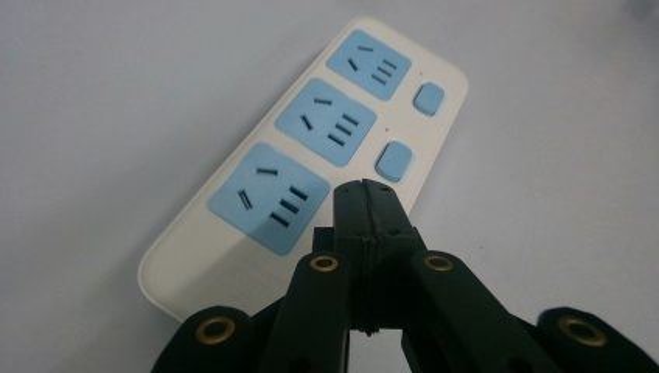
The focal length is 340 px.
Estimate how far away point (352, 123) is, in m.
0.145
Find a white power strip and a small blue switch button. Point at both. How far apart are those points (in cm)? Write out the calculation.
White power strip: pixel (355, 126), depth ≈ 14.5 cm
Small blue switch button: pixel (394, 159), depth ≈ 14.2 cm
Offset in the image plane ≈ 2.2 cm
Depth offset = 14.5 − 14.2 = 0.3 cm
Straight-line distance = √(offset in the image plane² + depth offset²) = √(2.2² + 0.3²) = 2.2 cm
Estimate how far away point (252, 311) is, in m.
0.108
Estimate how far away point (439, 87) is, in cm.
16.3
